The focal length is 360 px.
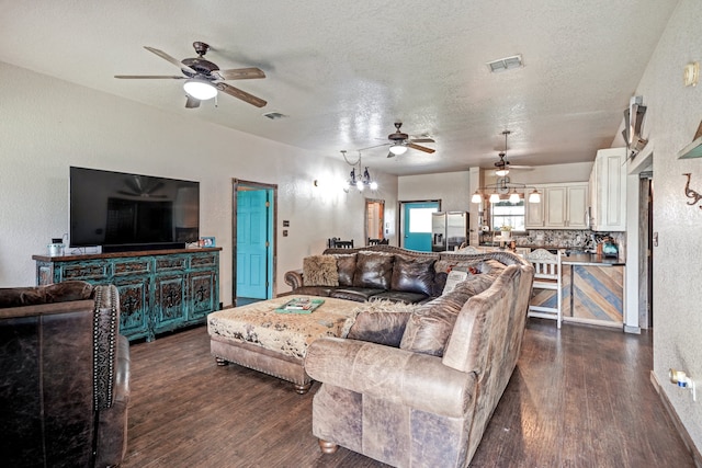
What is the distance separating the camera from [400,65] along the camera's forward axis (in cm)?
331

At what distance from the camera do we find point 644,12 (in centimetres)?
246

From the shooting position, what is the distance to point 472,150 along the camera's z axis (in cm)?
681

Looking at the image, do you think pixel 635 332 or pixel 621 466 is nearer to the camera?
pixel 621 466

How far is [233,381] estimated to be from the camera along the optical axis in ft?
9.74

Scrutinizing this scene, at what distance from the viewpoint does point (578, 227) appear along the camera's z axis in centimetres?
743

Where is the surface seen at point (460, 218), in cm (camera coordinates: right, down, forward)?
(263, -37, 866)

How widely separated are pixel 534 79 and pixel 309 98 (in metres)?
2.38

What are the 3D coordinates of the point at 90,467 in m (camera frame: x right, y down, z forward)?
(-1.18, 1.06, 1.63)

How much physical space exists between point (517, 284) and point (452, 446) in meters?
1.25

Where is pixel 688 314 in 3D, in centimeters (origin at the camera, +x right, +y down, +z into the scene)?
(201, 48, 214)

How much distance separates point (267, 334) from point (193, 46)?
2.44 m

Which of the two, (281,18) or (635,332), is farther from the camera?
(635,332)

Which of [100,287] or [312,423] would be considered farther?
[312,423]

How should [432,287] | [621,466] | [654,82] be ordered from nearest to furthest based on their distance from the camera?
[621,466], [654,82], [432,287]

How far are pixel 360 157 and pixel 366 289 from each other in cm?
388

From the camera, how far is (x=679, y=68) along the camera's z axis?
2.35 meters

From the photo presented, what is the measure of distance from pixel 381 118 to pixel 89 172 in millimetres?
3460

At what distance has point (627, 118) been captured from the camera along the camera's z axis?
3861mm

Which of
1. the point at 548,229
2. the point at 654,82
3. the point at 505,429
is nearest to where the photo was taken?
the point at 505,429

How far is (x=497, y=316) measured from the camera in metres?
1.92

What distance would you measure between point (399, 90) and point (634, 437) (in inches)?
138

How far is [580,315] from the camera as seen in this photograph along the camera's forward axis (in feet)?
15.7
